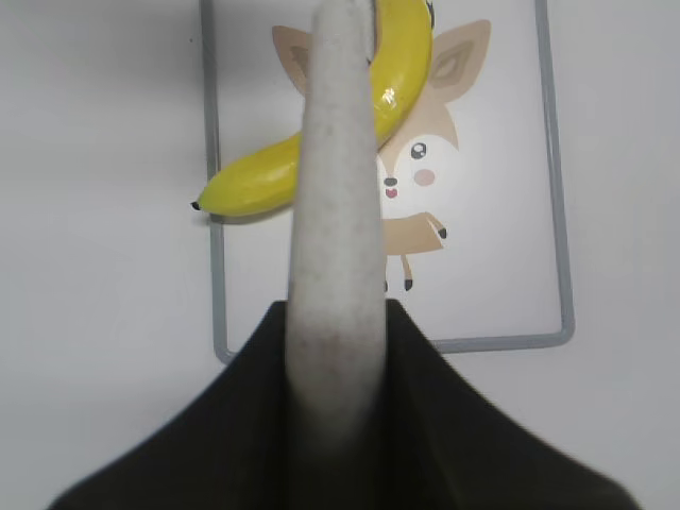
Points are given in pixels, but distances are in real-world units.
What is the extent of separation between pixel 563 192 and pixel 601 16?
11.8 centimetres

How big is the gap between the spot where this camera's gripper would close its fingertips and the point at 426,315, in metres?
0.206

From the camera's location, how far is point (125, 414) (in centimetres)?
31.6

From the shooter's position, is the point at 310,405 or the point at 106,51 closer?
the point at 310,405

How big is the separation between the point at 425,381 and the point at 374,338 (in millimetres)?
11

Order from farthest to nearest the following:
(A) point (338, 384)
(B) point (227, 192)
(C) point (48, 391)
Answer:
(C) point (48, 391), (B) point (227, 192), (A) point (338, 384)

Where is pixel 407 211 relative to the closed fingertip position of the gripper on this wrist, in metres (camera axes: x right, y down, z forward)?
(0.042, -0.040, 0.201)

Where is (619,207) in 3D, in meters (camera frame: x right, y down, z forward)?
(0.174, -0.018, 0.330)

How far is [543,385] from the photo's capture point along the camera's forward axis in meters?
0.321

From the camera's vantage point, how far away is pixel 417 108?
0.327 meters

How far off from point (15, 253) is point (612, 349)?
1.214 ft

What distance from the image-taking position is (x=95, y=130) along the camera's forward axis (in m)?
0.327

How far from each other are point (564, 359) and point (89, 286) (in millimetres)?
294

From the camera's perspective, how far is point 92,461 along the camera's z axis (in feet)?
1.029

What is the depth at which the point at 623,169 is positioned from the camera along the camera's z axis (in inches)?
13.05

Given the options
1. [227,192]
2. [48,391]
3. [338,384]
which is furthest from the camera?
[48,391]

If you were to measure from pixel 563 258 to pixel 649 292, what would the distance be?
5.9cm

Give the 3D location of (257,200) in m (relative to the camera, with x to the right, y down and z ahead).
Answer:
(-0.048, -0.020, 0.293)

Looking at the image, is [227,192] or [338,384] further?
[227,192]

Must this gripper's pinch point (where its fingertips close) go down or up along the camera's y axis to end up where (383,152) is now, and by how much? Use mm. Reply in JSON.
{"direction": "up", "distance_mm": 77}

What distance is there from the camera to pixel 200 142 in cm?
32.8

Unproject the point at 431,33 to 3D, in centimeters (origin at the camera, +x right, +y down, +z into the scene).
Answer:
(5.3, -12.0, 31.0)

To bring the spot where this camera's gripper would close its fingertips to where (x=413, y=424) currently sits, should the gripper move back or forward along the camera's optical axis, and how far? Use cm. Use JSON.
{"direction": "back", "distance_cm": 4.7}

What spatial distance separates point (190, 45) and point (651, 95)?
0.295 metres

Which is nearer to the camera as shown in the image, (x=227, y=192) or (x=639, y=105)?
(x=227, y=192)

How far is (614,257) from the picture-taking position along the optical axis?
12.89 inches

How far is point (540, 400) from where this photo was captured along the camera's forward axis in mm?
320
